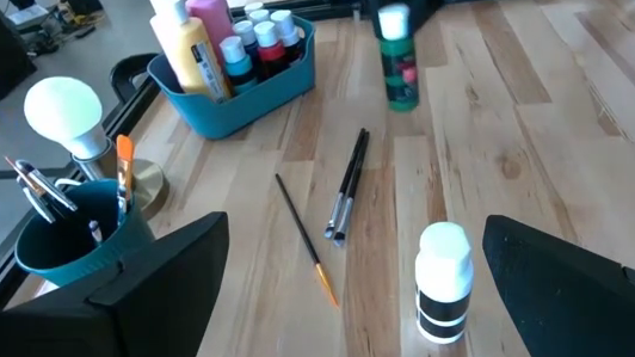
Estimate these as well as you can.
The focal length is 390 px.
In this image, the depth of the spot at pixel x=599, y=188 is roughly 33cm.
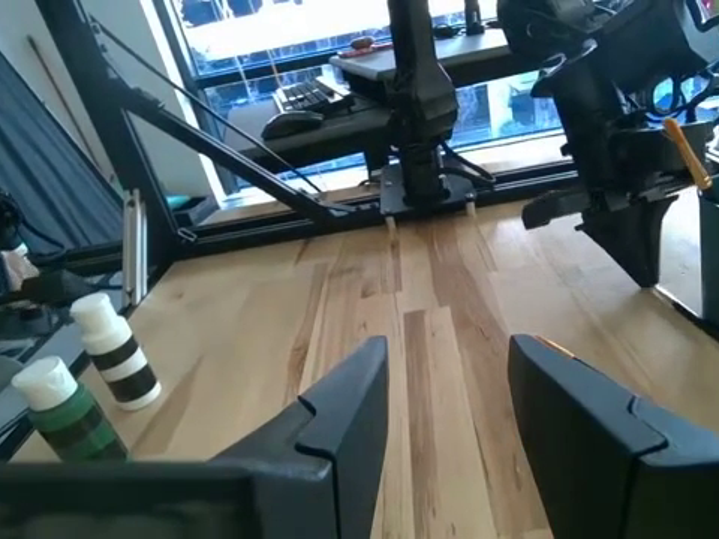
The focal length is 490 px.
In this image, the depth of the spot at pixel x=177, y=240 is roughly 69cm.
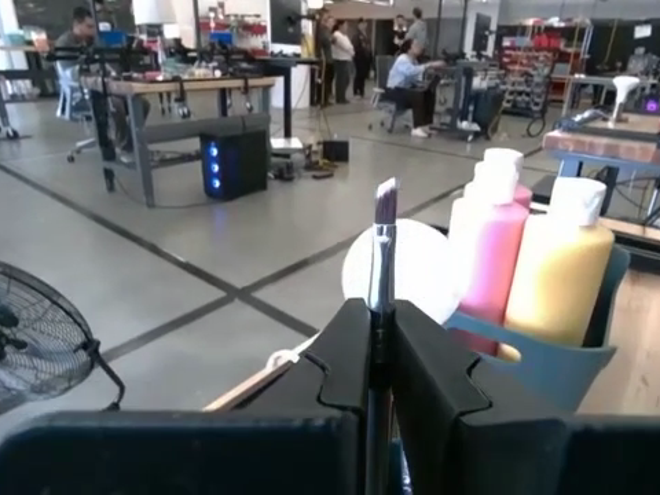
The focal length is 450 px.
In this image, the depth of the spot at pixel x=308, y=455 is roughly 3cm.
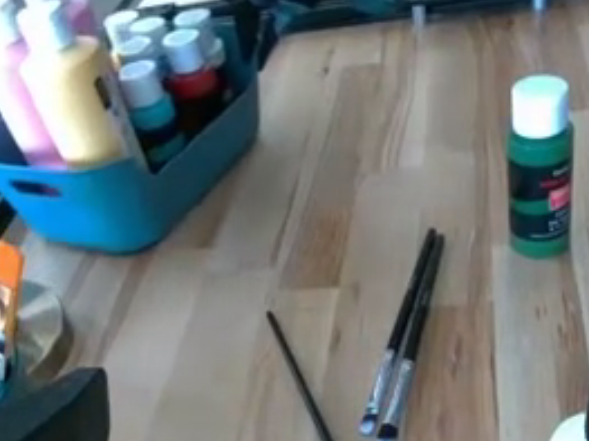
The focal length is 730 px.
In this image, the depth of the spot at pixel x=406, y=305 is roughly 40cm.
